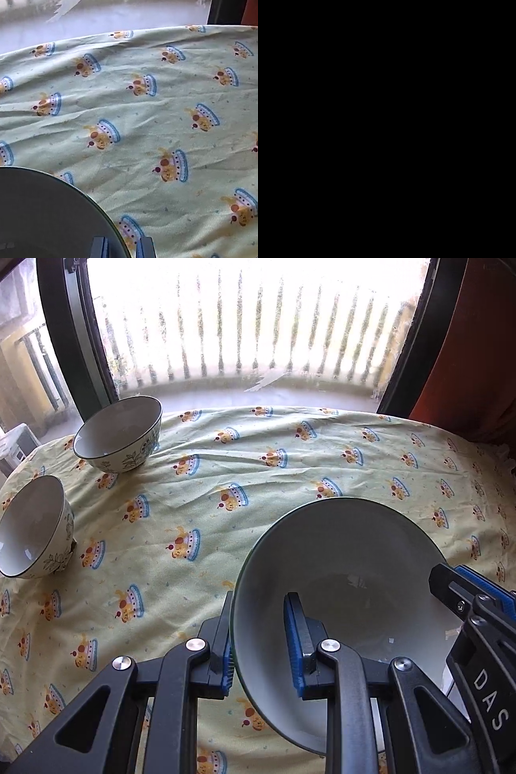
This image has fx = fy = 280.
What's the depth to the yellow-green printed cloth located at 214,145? 29.7 cm
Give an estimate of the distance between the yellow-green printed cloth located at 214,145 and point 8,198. 22.3 cm
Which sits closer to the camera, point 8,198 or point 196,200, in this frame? point 8,198
